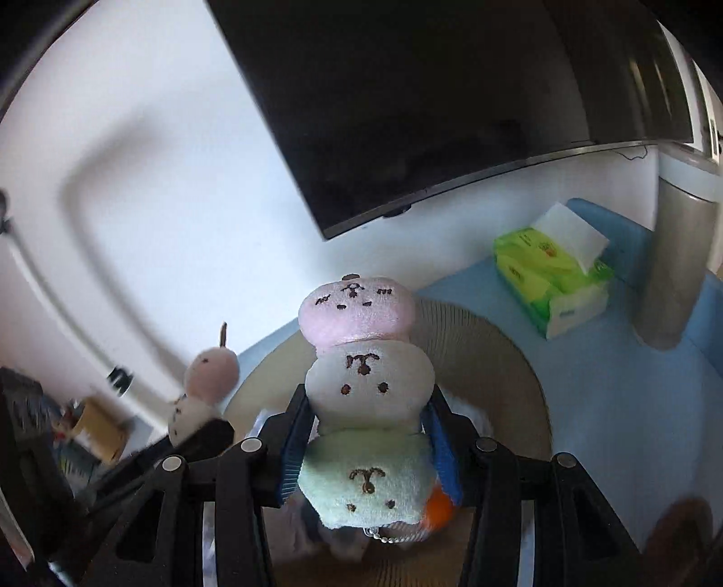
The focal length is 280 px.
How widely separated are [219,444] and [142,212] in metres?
0.294

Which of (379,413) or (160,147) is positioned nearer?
(379,413)

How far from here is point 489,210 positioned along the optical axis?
1.139 feet

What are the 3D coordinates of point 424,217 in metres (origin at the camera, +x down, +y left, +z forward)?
(-0.130, -0.078, 0.337)

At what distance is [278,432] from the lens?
0.288 ft

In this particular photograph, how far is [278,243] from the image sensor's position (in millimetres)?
315

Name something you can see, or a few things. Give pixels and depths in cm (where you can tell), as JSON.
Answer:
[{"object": "tissue pack", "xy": [551, 280], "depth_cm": 23.7}, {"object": "orange ball", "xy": [438, 508]}, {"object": "basket", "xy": [497, 361], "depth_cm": 18.4}]

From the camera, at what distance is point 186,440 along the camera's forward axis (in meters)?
0.120

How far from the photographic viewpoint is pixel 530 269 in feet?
0.858

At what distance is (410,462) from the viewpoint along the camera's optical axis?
0.097 m

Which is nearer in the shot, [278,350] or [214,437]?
[214,437]

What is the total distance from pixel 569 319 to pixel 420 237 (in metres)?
0.214

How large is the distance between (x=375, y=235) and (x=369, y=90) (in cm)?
19.1

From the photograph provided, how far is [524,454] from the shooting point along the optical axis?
0.127 meters

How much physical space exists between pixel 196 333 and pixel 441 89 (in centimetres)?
41.8

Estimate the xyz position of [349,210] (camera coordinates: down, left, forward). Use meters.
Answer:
(-0.088, 0.012, 0.217)

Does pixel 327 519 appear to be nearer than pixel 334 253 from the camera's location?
Yes

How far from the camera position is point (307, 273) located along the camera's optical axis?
34.8 cm
